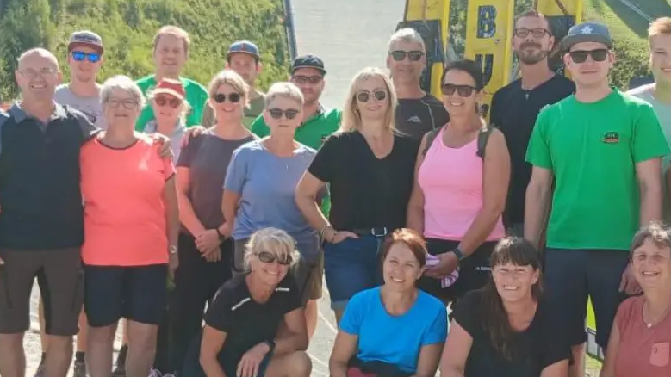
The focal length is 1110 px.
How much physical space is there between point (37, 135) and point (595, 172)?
2.35 metres

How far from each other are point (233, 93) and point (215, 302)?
1118 millimetres

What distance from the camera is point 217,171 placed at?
17.9 ft

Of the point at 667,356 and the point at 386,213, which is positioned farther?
the point at 386,213

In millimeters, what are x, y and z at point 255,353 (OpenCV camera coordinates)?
(-344, 711, 4786)

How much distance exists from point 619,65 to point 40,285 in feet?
142

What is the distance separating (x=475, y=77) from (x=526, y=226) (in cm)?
67

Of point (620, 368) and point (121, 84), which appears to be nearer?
point (620, 368)

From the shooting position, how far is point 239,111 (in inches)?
215

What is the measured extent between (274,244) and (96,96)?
1.77 metres

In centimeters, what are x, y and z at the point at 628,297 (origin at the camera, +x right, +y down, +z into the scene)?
(114, 42, 427)

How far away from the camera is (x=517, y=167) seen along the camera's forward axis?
4924 mm

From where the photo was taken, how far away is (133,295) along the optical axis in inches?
199

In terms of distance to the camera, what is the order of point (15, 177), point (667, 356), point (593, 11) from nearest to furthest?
point (667, 356), point (15, 177), point (593, 11)

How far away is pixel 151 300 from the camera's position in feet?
16.7

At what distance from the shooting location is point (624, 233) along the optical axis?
4.24 m

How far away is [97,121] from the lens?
231 inches

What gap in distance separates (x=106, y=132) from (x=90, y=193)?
0.92 ft

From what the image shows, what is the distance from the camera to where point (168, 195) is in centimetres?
514

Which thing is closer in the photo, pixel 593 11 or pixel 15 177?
pixel 15 177

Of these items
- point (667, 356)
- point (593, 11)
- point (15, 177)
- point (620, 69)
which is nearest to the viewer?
point (667, 356)

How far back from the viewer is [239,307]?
4.78m

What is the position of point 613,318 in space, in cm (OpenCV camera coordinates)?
(107, 50, 418)
